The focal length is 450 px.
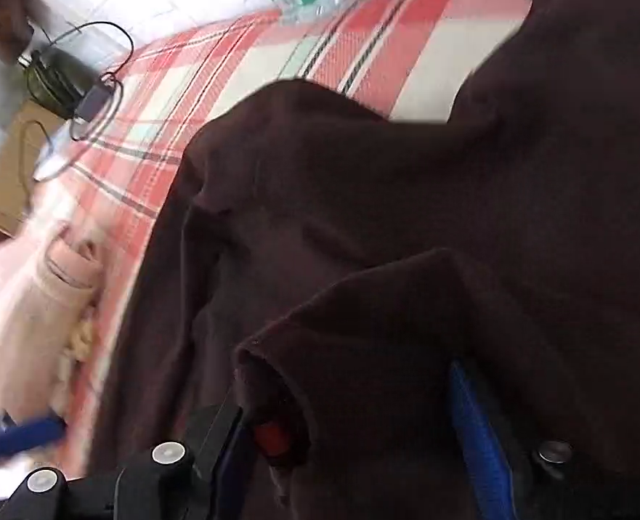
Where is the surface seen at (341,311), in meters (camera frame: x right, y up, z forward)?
(0.005, -0.012, 0.105)

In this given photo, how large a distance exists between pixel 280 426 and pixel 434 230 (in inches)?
3.76

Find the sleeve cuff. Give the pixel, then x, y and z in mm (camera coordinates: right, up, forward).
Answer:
(346, 366), at (6, -25, 103)

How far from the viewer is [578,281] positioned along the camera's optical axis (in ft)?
0.409

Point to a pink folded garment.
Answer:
(25, 308)

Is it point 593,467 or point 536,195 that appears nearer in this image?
point 593,467

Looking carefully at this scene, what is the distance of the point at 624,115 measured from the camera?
5.04 inches

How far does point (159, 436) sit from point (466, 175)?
0.199 m

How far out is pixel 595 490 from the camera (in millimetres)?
59

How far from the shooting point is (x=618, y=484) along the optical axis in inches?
2.37

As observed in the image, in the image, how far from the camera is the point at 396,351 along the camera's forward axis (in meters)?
0.109

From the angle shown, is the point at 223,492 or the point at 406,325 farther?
the point at 406,325

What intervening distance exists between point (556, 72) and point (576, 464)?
0.485 feet

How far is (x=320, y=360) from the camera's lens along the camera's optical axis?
101 mm

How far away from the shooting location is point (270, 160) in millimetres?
195

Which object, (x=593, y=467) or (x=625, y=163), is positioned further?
(x=625, y=163)

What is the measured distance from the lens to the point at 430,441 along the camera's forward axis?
115mm

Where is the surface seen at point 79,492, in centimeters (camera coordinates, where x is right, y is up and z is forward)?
(-4.7, -4.4, 6.9)
